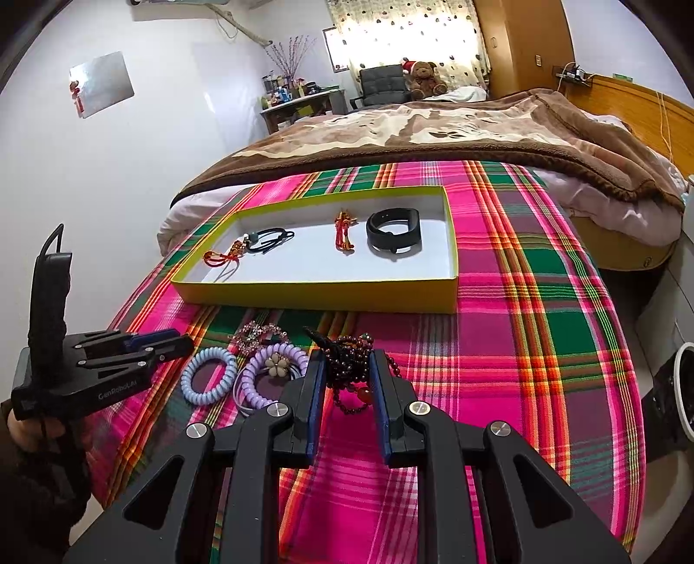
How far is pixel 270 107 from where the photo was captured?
2.055 m

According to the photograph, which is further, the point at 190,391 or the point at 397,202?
the point at 397,202

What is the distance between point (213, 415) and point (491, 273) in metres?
0.242

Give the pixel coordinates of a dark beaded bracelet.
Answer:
(347, 353)

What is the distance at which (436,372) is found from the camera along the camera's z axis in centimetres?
15.2

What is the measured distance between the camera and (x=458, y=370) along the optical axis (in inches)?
5.83

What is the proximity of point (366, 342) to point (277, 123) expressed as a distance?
109.84 inches

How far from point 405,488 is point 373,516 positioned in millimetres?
22

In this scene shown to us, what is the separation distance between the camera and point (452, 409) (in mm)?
131

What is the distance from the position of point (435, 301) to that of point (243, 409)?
146mm

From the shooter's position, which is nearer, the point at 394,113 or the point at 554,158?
the point at 554,158

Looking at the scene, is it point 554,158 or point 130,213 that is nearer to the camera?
point 554,158

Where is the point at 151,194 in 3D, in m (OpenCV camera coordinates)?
(-1.155, -0.579, 1.204)

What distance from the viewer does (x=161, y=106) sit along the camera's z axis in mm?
1094

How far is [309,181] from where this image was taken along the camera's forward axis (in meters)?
0.450

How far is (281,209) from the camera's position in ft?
1.070

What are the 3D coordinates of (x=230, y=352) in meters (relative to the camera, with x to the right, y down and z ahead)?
(-0.091, 0.048, 0.193)

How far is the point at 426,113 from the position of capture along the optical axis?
1.155 metres
